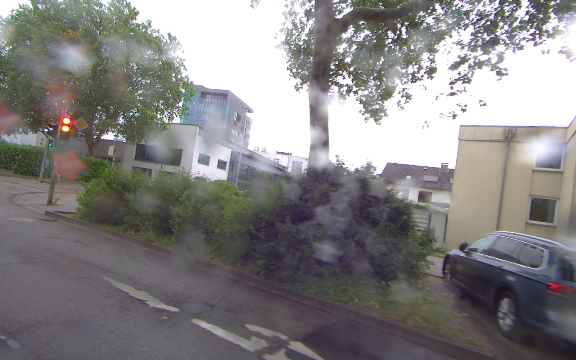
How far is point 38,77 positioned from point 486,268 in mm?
38783

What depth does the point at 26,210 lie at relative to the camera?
10767 mm

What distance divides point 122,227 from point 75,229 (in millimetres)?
1079

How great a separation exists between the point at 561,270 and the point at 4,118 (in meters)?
51.9

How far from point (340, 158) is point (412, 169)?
176ft

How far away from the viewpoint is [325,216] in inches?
262

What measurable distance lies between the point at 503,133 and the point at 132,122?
3339 centimetres

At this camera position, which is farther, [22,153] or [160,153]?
[160,153]

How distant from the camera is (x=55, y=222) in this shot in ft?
31.4

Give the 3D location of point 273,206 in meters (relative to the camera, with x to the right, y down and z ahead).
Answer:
(-0.28, 0.52, 6.87)

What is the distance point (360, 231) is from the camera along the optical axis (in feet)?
21.2

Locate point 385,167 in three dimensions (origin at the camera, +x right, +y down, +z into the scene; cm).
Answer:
(1694, -204, 5901)

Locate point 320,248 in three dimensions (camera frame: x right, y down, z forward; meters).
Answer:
(0.59, 1.19, 6.14)

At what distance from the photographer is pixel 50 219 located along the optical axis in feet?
32.1

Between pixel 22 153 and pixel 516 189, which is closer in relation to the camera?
pixel 516 189

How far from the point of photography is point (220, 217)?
7.51m

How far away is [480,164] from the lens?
19625 mm

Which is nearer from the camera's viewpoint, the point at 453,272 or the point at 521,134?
the point at 453,272

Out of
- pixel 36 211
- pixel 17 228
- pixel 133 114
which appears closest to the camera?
pixel 17 228

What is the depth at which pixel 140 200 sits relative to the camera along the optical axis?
908cm

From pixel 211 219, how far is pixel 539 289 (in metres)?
6.26

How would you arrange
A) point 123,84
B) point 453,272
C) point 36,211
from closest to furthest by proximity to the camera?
point 453,272 < point 36,211 < point 123,84

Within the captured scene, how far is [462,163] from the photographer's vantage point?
20148 millimetres
